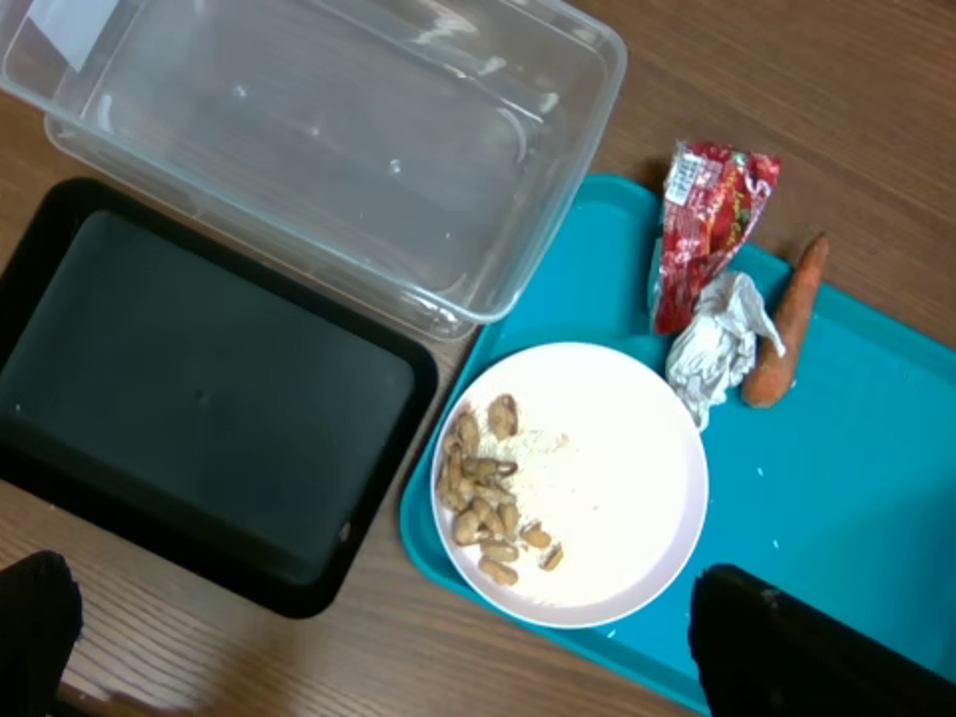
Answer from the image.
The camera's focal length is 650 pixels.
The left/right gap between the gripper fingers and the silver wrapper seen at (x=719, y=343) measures 21.8 centimetres to the right.
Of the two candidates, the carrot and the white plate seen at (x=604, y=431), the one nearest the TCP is the white plate.
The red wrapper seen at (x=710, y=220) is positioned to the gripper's right.
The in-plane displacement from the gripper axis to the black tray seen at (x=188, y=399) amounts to 13.1 centimetres to the left and 13.9 centimetres down.
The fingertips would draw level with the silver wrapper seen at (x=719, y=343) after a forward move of 31.3 centimetres.
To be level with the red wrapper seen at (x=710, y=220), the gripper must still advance 35.3 centimetres.
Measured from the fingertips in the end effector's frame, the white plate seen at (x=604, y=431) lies 15.0 centimetres to the right, 16.5 centimetres down and 30.5 centimetres forward.
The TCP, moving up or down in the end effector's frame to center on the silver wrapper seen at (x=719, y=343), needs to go 10.3 centimetres down.
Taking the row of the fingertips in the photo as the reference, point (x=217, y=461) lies above it.
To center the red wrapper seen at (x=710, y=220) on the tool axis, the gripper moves 21.4 centimetres to the right and 3.1 centimetres down.
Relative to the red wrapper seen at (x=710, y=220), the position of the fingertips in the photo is lower.
